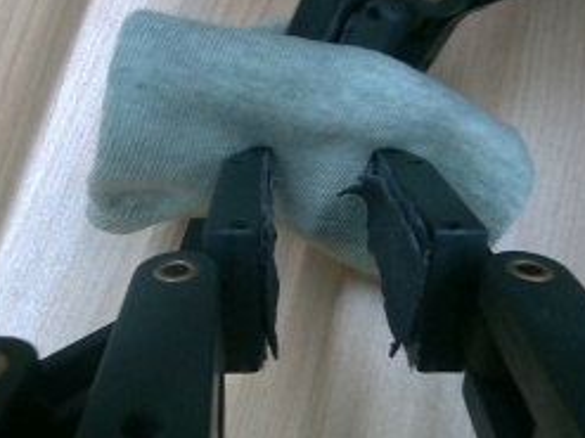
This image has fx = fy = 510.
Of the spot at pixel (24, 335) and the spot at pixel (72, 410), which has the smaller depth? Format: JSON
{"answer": "spot at pixel (72, 410)"}
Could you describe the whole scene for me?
A bundled piece of pale blue-green fabric lies on a light wood-grain surface. Black gripper fingers with brass-coloured ring fittings reach in from the bottom of the view, and their dark padding looks torn at the edges. Another black mechanical part is visible at the top, behind the fabric.
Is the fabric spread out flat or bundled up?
The fabric is bundled up rather than spread flat.
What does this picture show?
It shows a close-up of black gripper fingers at a bundle of pale blue-green fabric on a light wood-grain surface.
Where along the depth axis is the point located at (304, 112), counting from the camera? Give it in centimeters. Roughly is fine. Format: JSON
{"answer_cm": 8}
